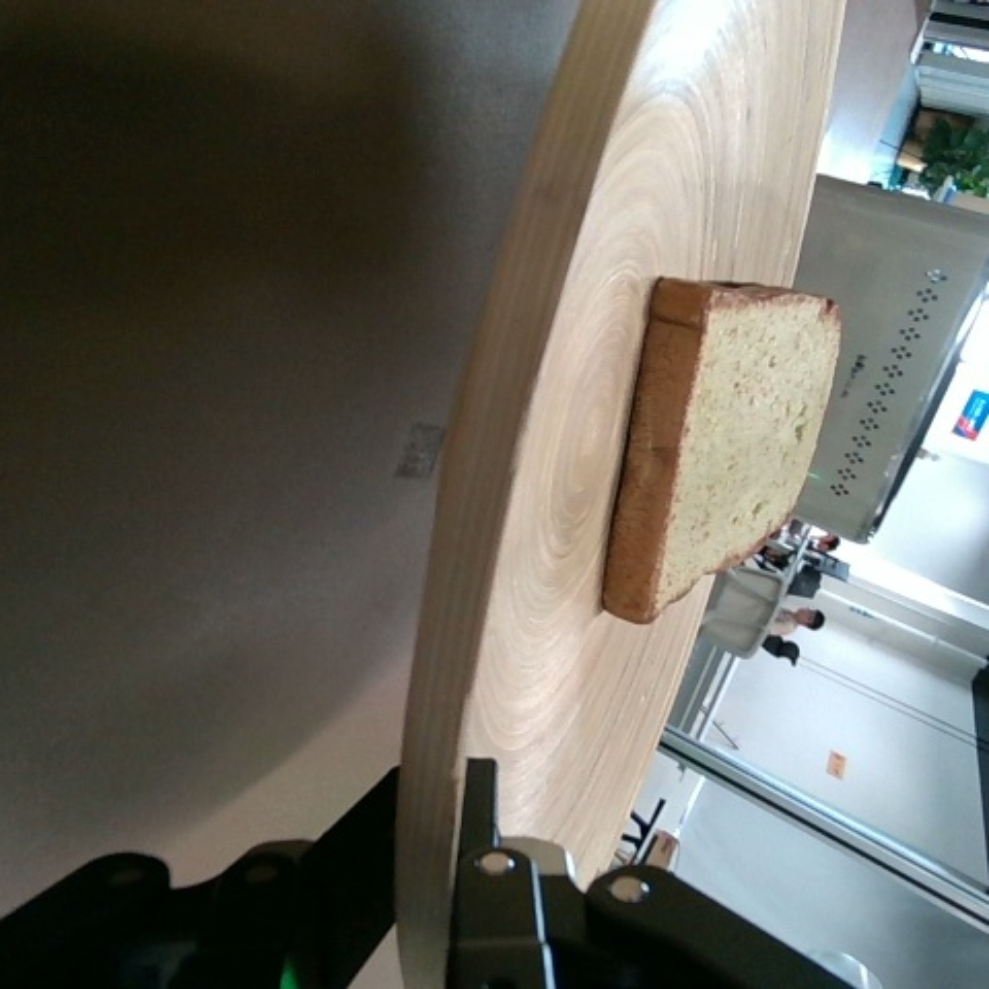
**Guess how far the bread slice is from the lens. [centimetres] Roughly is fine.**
From the viewpoint of this photo, the bread slice is 21 cm away.

